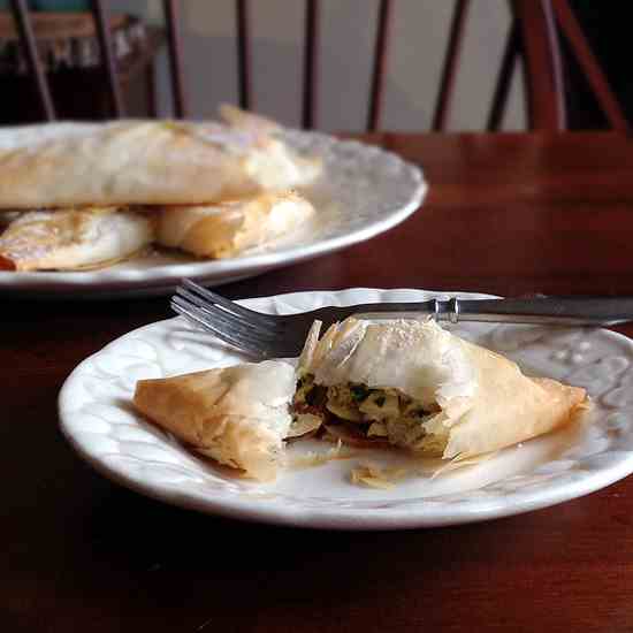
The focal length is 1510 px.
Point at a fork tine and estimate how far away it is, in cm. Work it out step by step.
Location: (229, 323)
Edge pixels: (173, 298), (275, 345)
Span in the image = sqrt((275 - 173)^2 + (345 - 298)^2) = 112 px
Actual span ≈ 3.9 cm
Depth = focal length * actual span / span in the image = 1510 * 3.9 / 112 = 52.6 cm
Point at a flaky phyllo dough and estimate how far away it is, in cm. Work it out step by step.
Location: (363, 397)
Edge pixels: (138, 407), (584, 390)
Span in the image = sqrt((584 - 138)^2 + (407 - 390)^2) = 446 px
Actual span ≈ 13.7 cm
Depth = focal length * actual span / span in the image = 1510 * 13.7 / 446 = 46.4 cm
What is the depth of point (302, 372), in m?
0.478
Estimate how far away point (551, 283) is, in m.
0.637
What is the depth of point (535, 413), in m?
0.464
